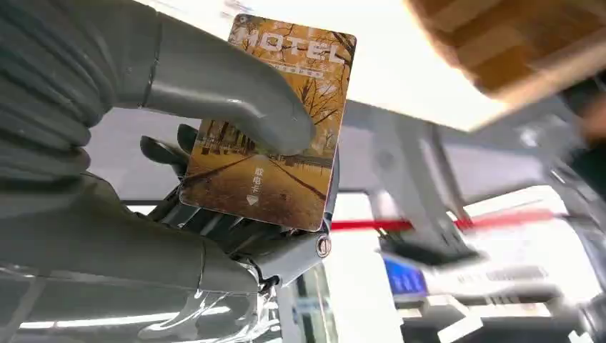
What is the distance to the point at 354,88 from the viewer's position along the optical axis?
402 millimetres

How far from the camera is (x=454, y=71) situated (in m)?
0.401

